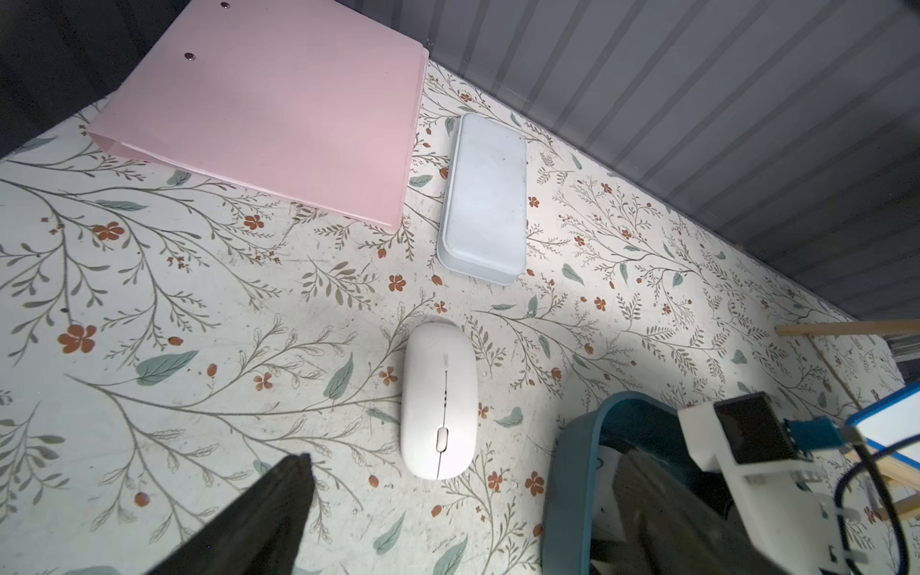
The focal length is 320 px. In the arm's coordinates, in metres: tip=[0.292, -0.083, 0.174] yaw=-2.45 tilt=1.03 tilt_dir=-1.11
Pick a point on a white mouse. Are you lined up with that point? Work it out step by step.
White mouse: at (437, 399)
Spot straight below the gripper: (380, 479)
Error right in the image ~ 0.032 m
Error up in the image ~ 0.048 m
Image right, in the arm's axes = (cos(yaw), sin(yaw)) = (cos(-2.45), sin(-2.45)) = (-0.770, -0.638)
Image up, in the arm's axes = (-sin(yaw), cos(yaw)) = (0.638, -0.770)
Move = error right * image right + error up * image up = 0.032 * (-0.770, -0.638) + 0.048 * (0.638, -0.770) = (0.006, -0.057) m
Target = tip + move = (0.292, -0.083) + (0.006, -0.057) = (0.298, -0.140) m
Length of the move = sqrt(0.006**2 + (-0.057)**2) = 0.057 m
Lined up (within 0.02 m)? 0.057 >= 0.02, so no
